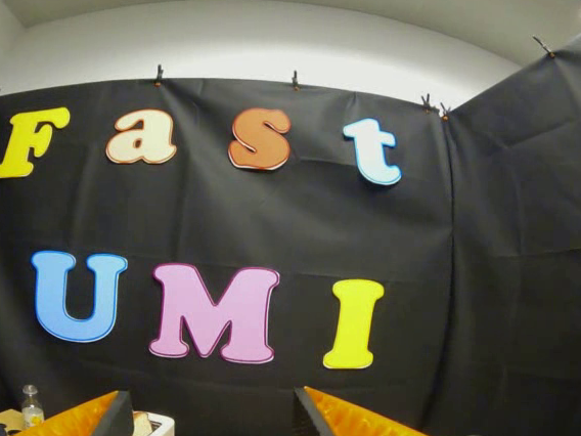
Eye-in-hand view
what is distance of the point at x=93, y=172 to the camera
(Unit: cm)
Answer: Approximately 89.6 centimetres.
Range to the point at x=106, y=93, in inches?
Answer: Approximately 38.5 inches.
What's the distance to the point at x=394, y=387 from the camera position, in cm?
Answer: Approximately 86.4 centimetres.
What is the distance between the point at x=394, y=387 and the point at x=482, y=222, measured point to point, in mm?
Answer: Approximately 652 millimetres.
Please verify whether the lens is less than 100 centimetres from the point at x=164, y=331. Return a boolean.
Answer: True
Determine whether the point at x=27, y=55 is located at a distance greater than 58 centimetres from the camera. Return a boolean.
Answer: True
